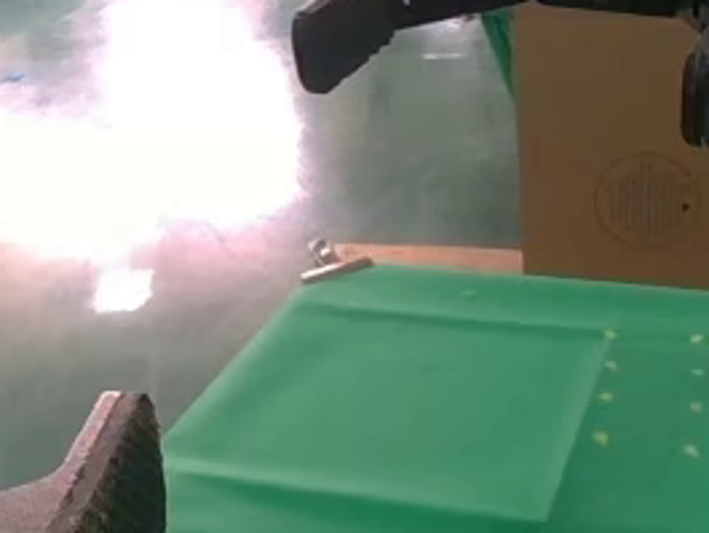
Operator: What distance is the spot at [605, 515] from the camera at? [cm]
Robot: 82.4cm.
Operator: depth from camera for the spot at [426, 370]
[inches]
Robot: 39.1in.
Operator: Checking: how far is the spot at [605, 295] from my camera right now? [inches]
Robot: 42.9in.
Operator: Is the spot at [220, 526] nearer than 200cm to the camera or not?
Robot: Yes.
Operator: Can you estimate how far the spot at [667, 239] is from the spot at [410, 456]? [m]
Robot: 0.905m.
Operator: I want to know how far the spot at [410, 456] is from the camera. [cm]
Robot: 89.2cm.
